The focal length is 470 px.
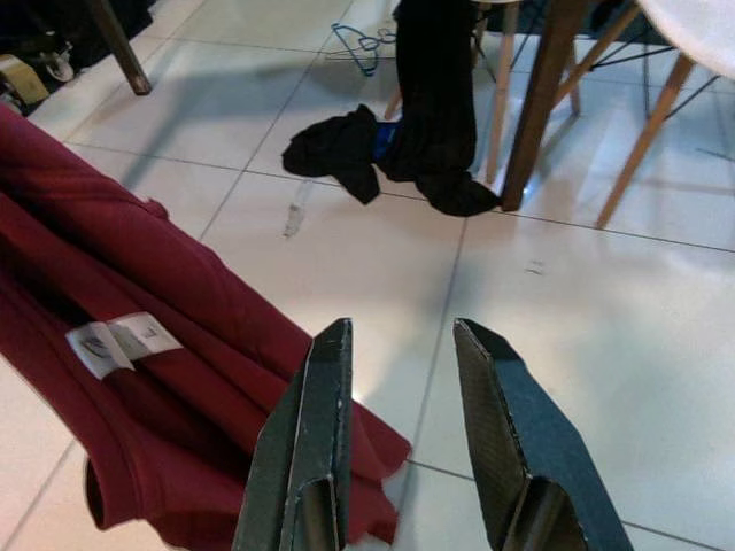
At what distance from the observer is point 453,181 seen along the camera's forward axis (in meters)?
1.03

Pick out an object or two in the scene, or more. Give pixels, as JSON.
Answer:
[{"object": "thin blue wire hanger", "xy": [362, 44]}]

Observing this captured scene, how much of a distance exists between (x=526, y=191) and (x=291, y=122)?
2.101ft

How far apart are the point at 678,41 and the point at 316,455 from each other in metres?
0.84

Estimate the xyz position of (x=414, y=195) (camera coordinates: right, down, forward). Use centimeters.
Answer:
(11.0, -17.3, 106.7)

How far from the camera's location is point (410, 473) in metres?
0.74

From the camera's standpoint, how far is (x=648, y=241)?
0.95m

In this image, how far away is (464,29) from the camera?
856 mm

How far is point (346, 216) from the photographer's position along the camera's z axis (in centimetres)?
104.9

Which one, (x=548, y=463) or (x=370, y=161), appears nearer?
(x=548, y=463)

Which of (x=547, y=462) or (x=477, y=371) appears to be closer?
(x=547, y=462)

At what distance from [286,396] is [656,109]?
3.190ft

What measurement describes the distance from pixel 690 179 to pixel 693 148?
4.26 inches

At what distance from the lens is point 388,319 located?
0.89 meters

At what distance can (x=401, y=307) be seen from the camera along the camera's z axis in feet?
2.97

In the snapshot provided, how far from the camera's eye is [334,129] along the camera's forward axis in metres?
1.17

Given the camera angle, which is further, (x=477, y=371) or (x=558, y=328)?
(x=558, y=328)

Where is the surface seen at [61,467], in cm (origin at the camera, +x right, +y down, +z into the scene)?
(-51.4, 33.2, 79.6)
